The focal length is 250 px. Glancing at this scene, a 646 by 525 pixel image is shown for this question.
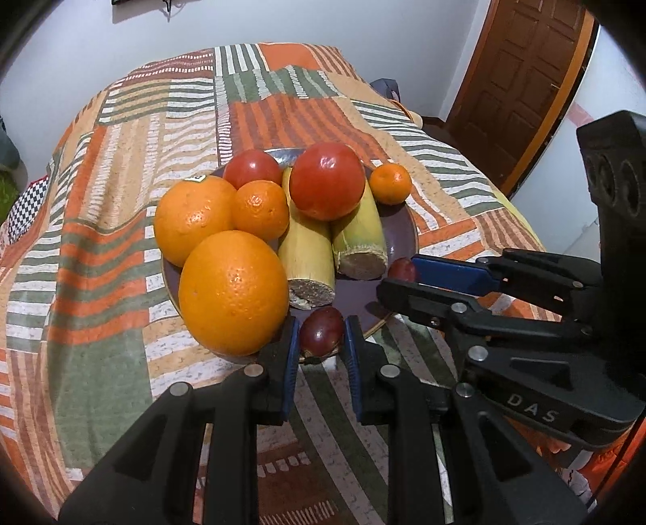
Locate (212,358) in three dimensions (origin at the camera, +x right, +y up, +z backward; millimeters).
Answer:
(-67, -59, -131)

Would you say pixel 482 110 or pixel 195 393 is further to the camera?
pixel 482 110

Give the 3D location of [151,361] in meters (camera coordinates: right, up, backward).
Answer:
(-0.113, -0.066, -0.124)

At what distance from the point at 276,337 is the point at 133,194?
23.0 cm

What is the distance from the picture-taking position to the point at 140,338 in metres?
0.13

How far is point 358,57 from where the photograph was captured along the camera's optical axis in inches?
42.43

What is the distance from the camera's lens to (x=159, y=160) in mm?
230

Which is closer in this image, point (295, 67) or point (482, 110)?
point (295, 67)

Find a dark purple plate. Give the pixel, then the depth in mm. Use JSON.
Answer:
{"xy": [400, 238], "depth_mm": 178}

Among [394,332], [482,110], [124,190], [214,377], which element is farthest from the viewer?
[482,110]

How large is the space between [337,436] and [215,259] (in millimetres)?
111

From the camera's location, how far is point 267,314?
106 millimetres

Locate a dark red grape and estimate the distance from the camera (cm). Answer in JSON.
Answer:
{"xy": [322, 330], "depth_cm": 11.3}

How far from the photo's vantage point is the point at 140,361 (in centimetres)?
12.3

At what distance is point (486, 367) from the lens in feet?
0.19

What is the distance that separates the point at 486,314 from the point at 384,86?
1447mm

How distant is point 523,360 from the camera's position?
0.06m

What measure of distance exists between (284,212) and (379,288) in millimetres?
67

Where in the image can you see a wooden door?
[521,80]

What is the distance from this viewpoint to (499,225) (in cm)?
23.2
